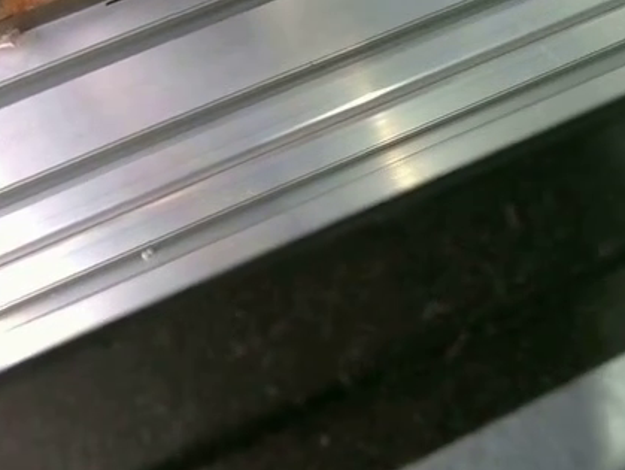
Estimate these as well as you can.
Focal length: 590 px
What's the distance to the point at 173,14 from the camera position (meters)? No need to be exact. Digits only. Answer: 0.23
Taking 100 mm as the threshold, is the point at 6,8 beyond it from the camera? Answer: yes
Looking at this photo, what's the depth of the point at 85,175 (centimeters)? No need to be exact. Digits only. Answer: 22
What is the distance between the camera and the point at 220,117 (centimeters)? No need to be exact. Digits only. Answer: 23
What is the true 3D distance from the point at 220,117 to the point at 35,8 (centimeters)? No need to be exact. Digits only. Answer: 8
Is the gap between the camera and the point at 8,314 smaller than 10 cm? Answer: no
